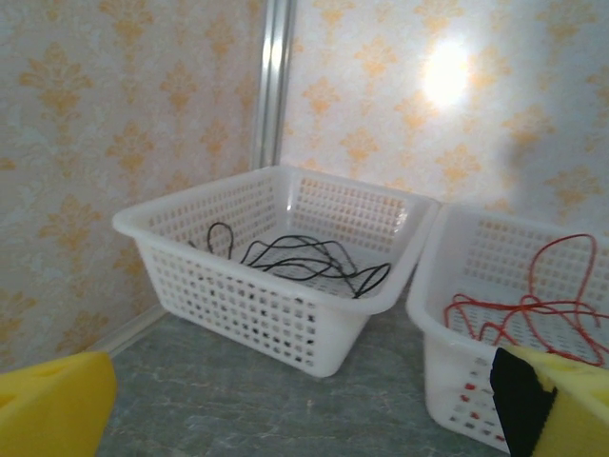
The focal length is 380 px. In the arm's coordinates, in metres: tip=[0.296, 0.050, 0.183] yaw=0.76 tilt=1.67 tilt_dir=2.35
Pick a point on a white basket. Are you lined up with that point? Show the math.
White basket: at (307, 326)
Where the gripper would land, going straight down: below the image
Gap right in the image ≈ 0.016 m
Gap up in the image ≈ 0.162 m
Image right, in the arm's axes = (cos(yaw), sin(yaw)) = (cos(0.76), sin(0.76)) = (0.725, 0.689)
Image up, in the arm's axes = (-sin(yaw), cos(yaw)) = (-0.689, 0.725)
Move = gap right · image right + gap up · image up = 0.016 · (0.725, 0.689) + 0.162 · (-0.689, 0.725) = (-0.100, 0.128) m
Target = tip + move = (0.296, 0.050) + (-0.100, 0.128) = (0.196, 0.178) m
Distance to move = √((-0.100)² + 0.128²) = 0.162 m
Lined up (within 0.02 m)? 0.162 ≥ 0.02, so no
